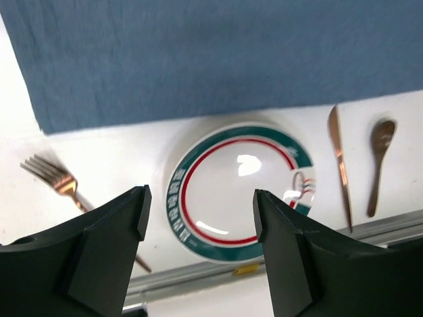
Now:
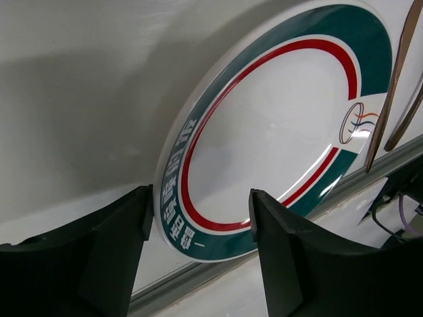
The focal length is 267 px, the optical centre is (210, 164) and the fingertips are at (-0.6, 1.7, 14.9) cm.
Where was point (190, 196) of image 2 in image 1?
[188, 210]
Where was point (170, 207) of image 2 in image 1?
[173, 211]
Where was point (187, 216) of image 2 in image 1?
[185, 221]
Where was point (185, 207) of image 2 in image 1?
[184, 215]
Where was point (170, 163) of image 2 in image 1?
[171, 186]
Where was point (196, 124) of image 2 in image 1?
[186, 171]
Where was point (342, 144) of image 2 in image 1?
[297, 199]
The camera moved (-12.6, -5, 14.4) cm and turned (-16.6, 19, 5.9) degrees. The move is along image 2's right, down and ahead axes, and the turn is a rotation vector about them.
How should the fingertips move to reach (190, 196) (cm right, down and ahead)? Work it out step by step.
Same point in image 1: (188, 210)
Lens distortion: small
Without the rotation = (188, 210) rotated by (16.6, -19, -5.9) degrees = (94, 139)
Shift in x = 94 - 190 = -96 px
Pixels from centre = 94 - 210 = -116 px
Depth = (focal length * move right - pixels from centre * move ahead) / shift = (267 * (-12.6) - (-116) * 14.4) / (-96) = (-3364.2 - (-1670.4)) / (-96) = -1693.8 / (-96) = 17.6 cm
Right of the camera = (x - centre x) * depth / focal length = (190 - 210) * 17.6 / 267 = -1.3 cm
Down from the camera = (y - centre y) * depth / focal length = (196 - 164) * 17.6 / 267 = 2.1 cm
From the fingertips = (right, down, depth) - fingertips = (-1.3, 2.1, 17.6) - (-0.6, 1.7, 14.9) = (-0.7, 0.4, 2.7) cm
Between the fingers? no
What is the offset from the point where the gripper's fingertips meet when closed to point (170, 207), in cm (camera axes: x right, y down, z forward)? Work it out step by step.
Same point in image 1: (173, 211)
Lens distortion: small
Without the rotation = (173, 211) rotated by (16.6, -19, -5.9) degrees = (77, 142)
Shift in x = 77 - 170 = -93 px
Pixels from centre = 77 - 210 = -133 px
Depth = (focal length * move right - pixels from centre * move ahead) / shift = (267 * (-12.6) - (-133) * 14.4) / (-93) = (-3364.2 - (-1915.2)) / (-93) = -1449 / (-93) = 15.6 cm
Right of the camera = (x - centre x) * depth / focal length = (170 - 210) * 15.6 / 267 = -2.3 cm
Down from the camera = (y - centre y) * depth / focal length = (207 - 164) * 15.6 / 267 = 2.5 cm
From the fingertips = (right, down, depth) - fingertips = (-2.3, 2.5, 15.6) - (-0.6, 1.7, 14.9) = (-1.7, 0.8, 0.7) cm
Between the fingers? yes
